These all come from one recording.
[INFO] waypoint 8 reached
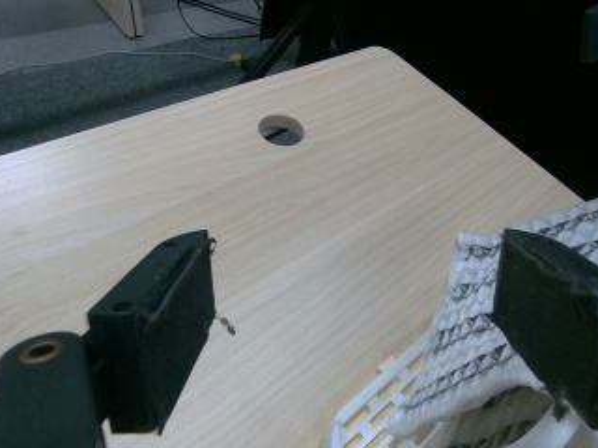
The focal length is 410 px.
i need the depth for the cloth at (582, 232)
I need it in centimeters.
about 16.7 cm
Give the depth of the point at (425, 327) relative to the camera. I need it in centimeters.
about 32.2 cm
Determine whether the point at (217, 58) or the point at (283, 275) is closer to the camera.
the point at (283, 275)
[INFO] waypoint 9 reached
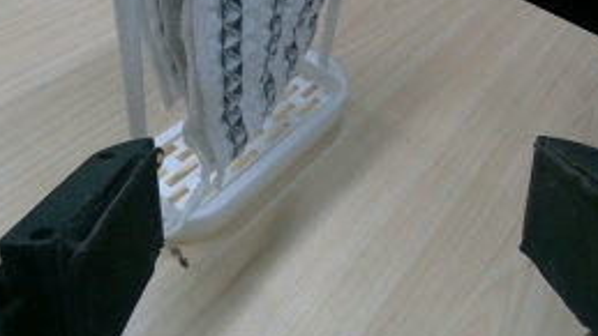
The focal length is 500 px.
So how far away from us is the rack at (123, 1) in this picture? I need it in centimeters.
about 15.5 cm
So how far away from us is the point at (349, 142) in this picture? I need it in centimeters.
about 33.3 cm
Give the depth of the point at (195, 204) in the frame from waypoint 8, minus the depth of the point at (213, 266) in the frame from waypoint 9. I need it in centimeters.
9.4 cm
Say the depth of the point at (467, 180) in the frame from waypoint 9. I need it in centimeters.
about 32.5 cm
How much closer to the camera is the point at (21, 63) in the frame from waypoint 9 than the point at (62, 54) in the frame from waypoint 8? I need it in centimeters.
108.0 cm
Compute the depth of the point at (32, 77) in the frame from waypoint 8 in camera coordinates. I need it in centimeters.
about 132.2 cm
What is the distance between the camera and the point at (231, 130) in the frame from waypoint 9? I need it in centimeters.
about 21.0 cm
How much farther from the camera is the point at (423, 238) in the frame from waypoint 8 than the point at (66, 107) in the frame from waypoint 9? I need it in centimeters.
6.4 cm
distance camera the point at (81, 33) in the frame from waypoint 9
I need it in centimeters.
about 36.2 cm
